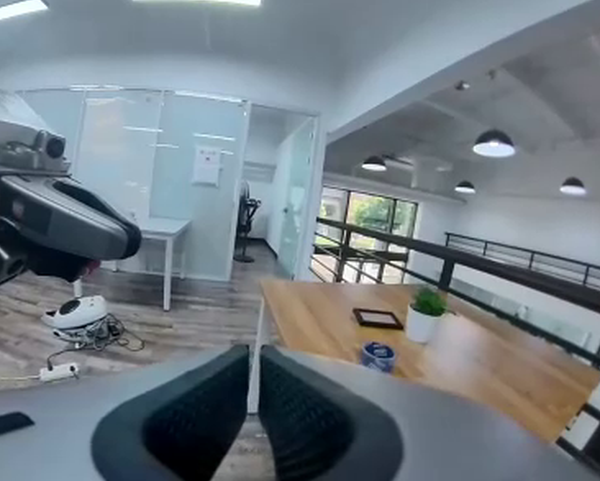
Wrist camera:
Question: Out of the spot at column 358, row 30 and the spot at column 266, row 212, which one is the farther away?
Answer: the spot at column 266, row 212

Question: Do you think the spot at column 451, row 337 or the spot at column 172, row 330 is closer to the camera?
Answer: the spot at column 451, row 337

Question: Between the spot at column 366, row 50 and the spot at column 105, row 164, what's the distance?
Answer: 11.0 feet

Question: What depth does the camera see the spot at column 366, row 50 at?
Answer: 7.6 feet

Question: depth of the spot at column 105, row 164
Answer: 7.9 feet

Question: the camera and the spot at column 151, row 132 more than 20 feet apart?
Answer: no

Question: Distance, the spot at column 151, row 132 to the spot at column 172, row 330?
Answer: 7.7 feet

